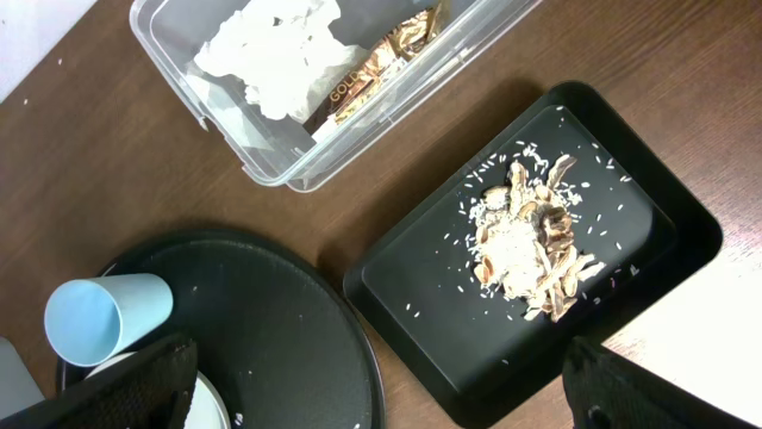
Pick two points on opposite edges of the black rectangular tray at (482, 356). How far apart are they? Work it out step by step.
Real size ≈ 27.7 cm
Edge pixels: (410, 367), (653, 154)
Apparent size = √((653 − 410)² + (367 − 154)²) = 323 px
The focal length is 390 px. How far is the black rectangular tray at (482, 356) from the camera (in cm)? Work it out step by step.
Distance = focal length × real size / apparent size = 390 × 27.7 / 323 = 33.4 cm
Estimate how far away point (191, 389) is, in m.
0.094
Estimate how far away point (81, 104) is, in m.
0.428
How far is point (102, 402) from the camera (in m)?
0.064
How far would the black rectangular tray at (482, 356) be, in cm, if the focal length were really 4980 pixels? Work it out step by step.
Distance = focal length × real size / apparent size = 4980 × 27.7 / 323 = 427.1 cm
